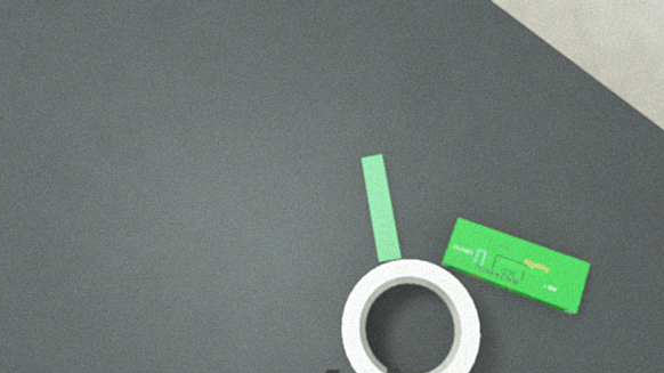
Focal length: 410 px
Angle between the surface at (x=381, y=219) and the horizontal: 0 deg
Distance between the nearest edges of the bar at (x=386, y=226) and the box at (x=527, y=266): 0.036 metres
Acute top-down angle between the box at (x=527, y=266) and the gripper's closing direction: 24 deg
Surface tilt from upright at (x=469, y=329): 90 deg
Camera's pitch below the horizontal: 68 deg
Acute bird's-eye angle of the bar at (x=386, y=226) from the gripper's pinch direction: 83 deg
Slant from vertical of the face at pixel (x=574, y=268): 90 deg
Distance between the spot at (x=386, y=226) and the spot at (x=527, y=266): 0.124 metres
